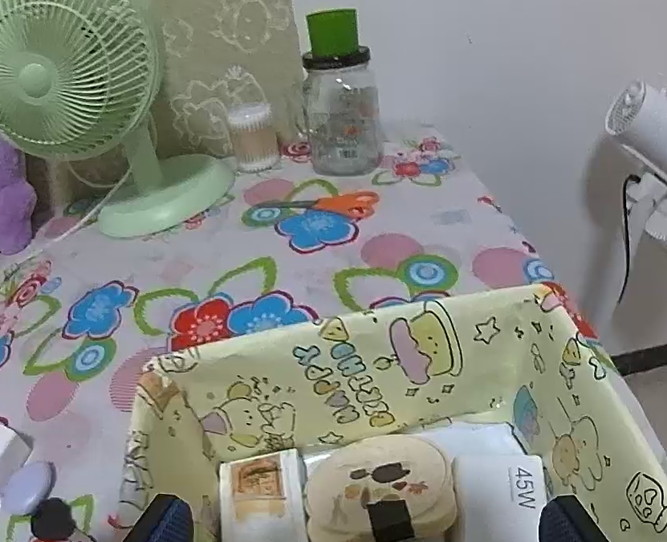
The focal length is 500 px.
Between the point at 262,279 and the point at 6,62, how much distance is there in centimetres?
32.4

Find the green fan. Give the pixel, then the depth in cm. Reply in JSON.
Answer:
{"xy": [72, 67], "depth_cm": 36.4}

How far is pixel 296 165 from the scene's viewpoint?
59.8 centimetres

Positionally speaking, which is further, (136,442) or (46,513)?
(46,513)

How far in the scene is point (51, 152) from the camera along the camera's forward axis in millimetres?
436

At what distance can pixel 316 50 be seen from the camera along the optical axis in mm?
484

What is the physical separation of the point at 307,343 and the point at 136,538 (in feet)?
0.444

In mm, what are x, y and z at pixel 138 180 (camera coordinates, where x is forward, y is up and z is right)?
(545, 113, -227)

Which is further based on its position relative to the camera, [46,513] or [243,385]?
[46,513]

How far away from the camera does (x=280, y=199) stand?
0.528 m

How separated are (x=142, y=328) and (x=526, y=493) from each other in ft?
1.032

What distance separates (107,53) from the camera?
36.6 centimetres

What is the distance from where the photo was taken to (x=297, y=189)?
54.2 cm

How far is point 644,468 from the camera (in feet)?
0.457

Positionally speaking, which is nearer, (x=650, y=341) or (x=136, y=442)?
(x=136, y=442)

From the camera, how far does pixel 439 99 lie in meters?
0.655

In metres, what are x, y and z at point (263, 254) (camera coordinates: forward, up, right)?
(0.445, 0.015, -0.063)

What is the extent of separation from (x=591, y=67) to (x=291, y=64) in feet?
1.429
